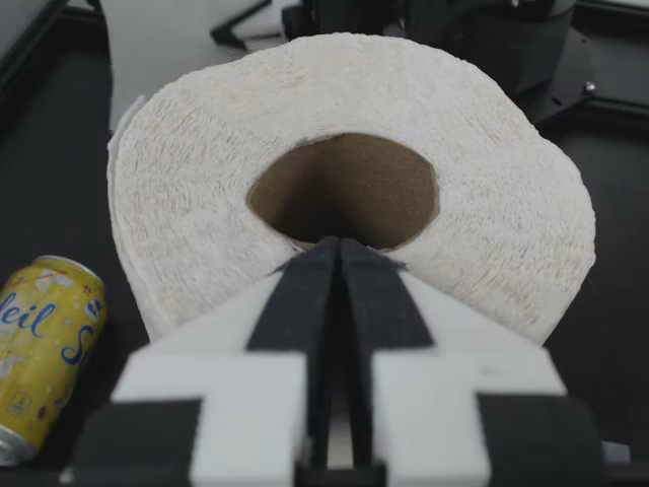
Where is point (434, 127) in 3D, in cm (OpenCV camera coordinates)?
(1.9, -2.4, 13.8)

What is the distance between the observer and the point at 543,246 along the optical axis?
0.127m

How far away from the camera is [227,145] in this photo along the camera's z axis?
0.132 m

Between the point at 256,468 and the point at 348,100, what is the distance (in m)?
0.097

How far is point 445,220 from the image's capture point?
0.422ft

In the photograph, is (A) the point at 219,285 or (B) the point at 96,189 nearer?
(A) the point at 219,285

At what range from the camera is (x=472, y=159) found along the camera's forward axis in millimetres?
135

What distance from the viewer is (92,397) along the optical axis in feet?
1.067

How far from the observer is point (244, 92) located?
138 millimetres

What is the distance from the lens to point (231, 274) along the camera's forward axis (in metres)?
0.119

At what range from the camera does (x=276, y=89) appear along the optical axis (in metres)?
0.139

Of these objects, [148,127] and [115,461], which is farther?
[148,127]

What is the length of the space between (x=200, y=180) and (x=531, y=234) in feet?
0.217

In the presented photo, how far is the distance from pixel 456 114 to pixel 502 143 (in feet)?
0.038

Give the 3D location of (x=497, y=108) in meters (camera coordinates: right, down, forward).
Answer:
(0.033, -0.029, 0.141)

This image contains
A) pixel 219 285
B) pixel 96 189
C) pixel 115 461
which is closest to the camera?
pixel 115 461

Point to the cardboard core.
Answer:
(345,194)
